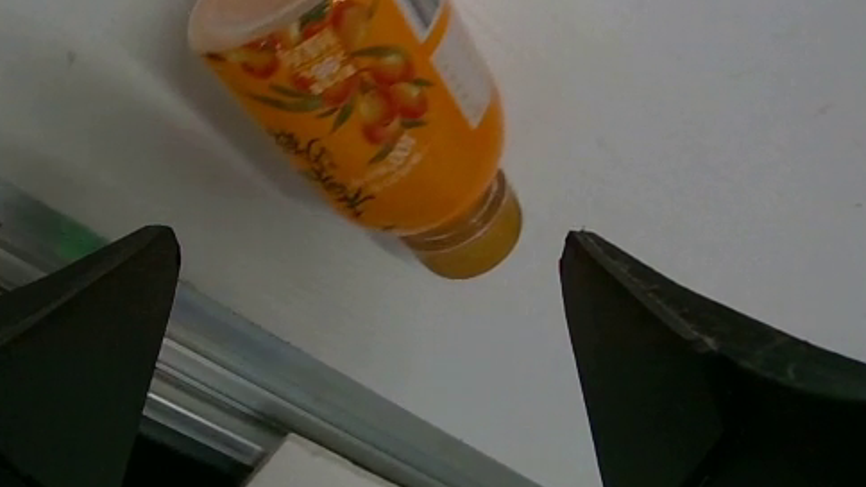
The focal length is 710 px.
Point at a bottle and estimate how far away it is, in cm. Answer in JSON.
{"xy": [330, 27], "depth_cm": 15.2}
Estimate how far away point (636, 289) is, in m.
0.106
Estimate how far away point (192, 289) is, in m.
0.248
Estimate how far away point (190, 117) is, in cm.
22.6
